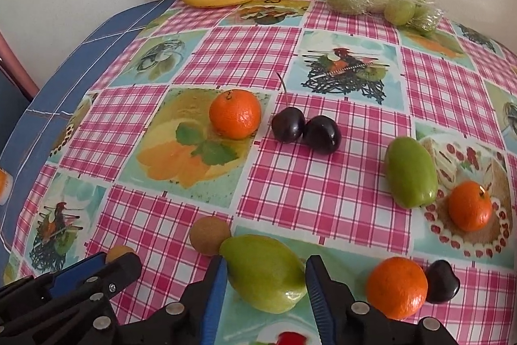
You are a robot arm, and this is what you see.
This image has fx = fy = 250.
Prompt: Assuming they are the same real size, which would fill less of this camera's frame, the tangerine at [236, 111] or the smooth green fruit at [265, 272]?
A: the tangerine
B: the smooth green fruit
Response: A

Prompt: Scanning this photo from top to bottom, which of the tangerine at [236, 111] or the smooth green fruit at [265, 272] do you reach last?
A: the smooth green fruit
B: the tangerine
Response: A

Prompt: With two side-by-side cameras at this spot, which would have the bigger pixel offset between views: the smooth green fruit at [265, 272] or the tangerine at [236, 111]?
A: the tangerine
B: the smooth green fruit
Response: B

